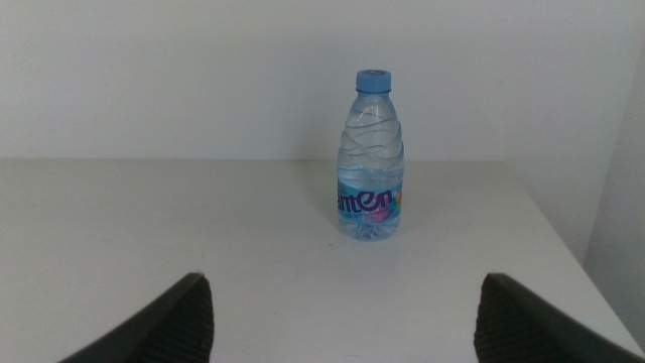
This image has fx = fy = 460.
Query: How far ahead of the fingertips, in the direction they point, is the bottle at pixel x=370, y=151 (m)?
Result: 0.306 metres.
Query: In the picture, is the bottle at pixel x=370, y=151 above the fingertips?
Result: Yes.
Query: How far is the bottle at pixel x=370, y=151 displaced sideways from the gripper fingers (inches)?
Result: Right: 1.4 inches.
